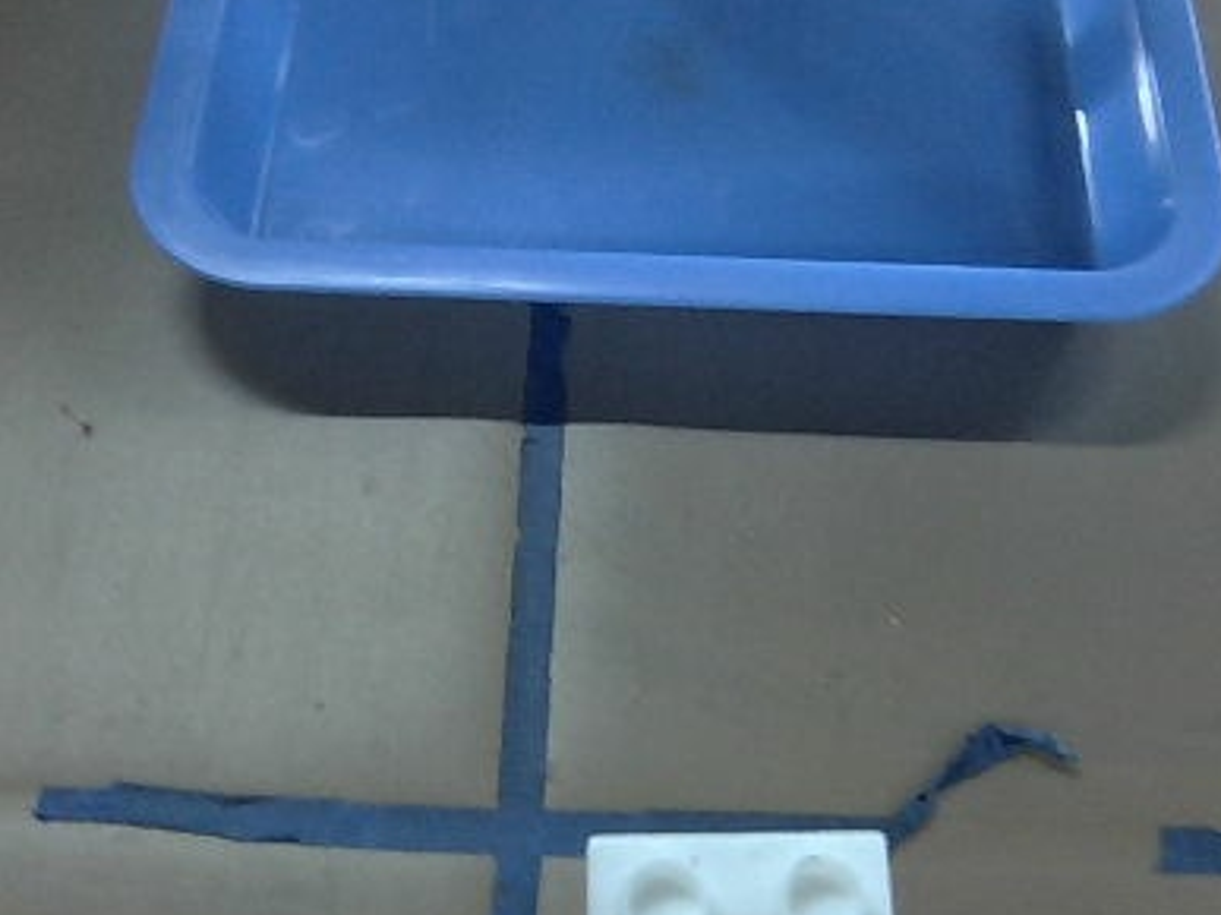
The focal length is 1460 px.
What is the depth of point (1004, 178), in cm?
39.4
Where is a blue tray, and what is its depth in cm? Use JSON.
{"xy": [875, 67], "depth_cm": 41.3}
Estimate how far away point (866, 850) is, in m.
0.151
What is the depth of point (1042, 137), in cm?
40.1
